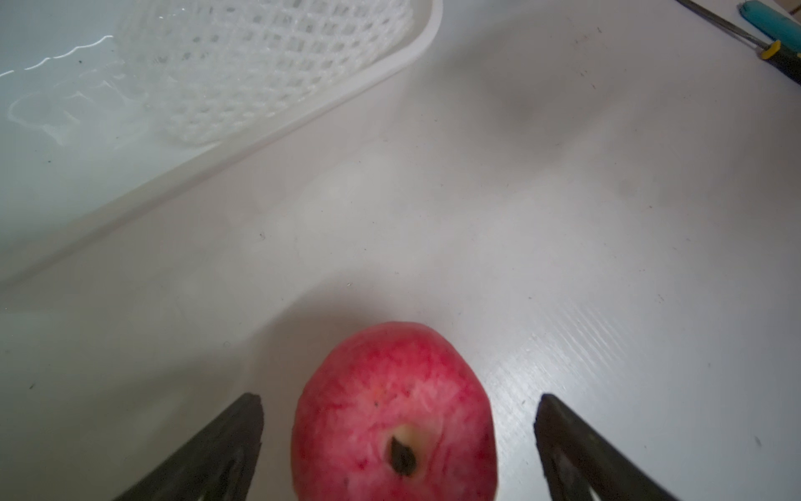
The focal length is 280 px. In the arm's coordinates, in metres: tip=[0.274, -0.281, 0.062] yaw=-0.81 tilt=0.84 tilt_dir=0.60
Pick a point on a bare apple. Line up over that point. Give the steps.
Bare apple: pixel (391, 433)
Spot straight below the gripper: (399, 406)
Error right in the image ≈ -0.006 m
Error up in the image ≈ -0.004 m
Image right, in the arm's axes = (cos(yaw), sin(yaw)) = (cos(-0.81), sin(-0.81)) = (0.689, -0.724)
Image up, in the arm's axes = (-sin(yaw), cos(yaw)) = (0.724, 0.689)
Move = error right * image right + error up * image up = -0.006 * (0.689, -0.724) + (-0.004) * (0.724, 0.689) = (-0.007, 0.002) m
Goal = tip + move = (0.274, -0.281) + (-0.007, 0.002) = (0.267, -0.279) m
Distance to move = sqrt((-0.007)^2 + 0.002^2) = 0.007 m
Lined up before moving (within 0.02 m)? 0.007 < 0.02, so yes
